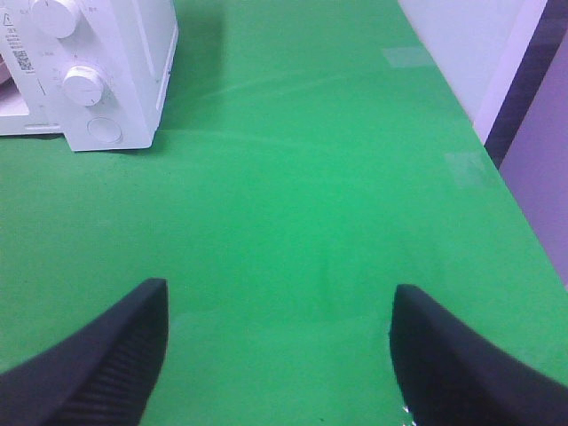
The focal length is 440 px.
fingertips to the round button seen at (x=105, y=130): 436 millimetres
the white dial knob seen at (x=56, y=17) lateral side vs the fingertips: Left
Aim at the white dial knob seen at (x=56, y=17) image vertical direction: Up
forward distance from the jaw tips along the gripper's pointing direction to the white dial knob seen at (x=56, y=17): 317 millimetres
